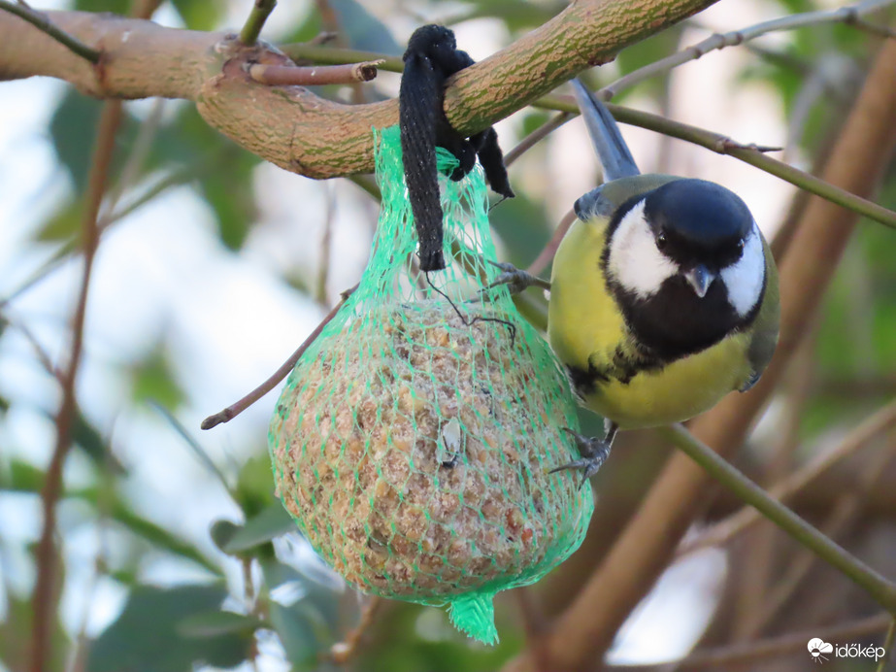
Depth-wise, the great tit seen at <658, 295> or the spot at <393, 497>: which comes first? Answer: spot at <393, 497>
Of the spot at <391, 293> and the spot at <527, 89>, which has the smaller depth? Answer: spot at <527, 89>
Is the spot at <680, 359> located more distant from the camera compared to the knot in black strap seen at <439, 132>? (Y/N) Answer: Y
Find the depth of the green mesh net seen at <432, 421>. Answer in inches. Answer: 12.4
Estimate the true distance between the green mesh net seen at <432, 421> and the knot in black strap seen at <439, 132>. Answer in inches. Answer: 2.3
Could you tell me how far apart the spot at <393, 497> and the great tit seen at <658, 295> really are? Answer in inches. Answer: 3.5
